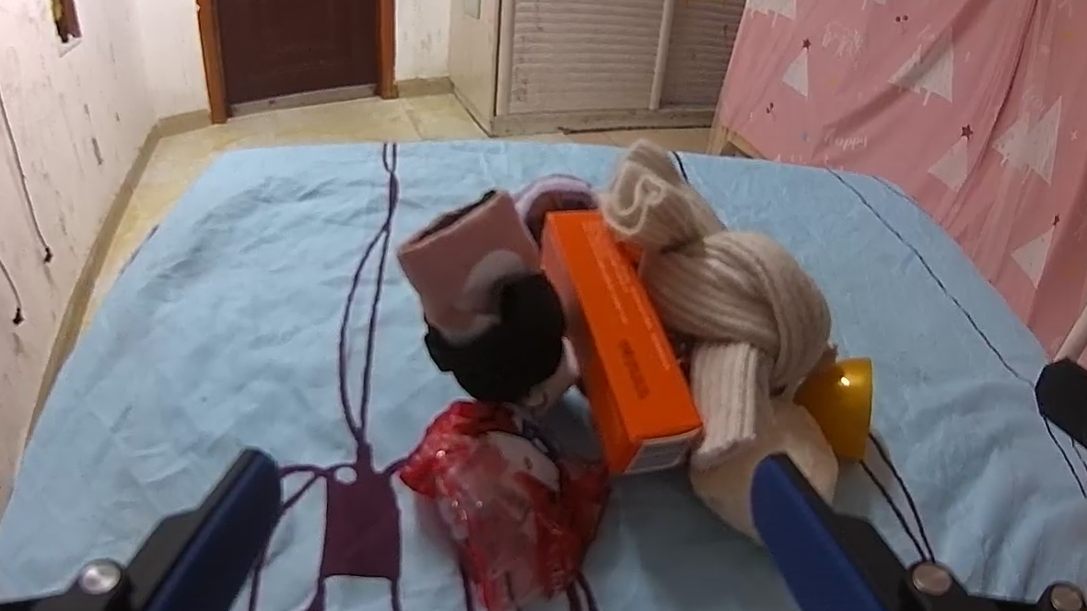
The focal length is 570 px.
1. In the actual world, the knotted beige knit @ (732, 291) is how far from the orange box @ (645, 416) in m? Round it.
About 0.05 m
2. 0.01 m wide hole, the orange box @ (645, 416) pass or not
Write 1 for yes and 0 for no.
0
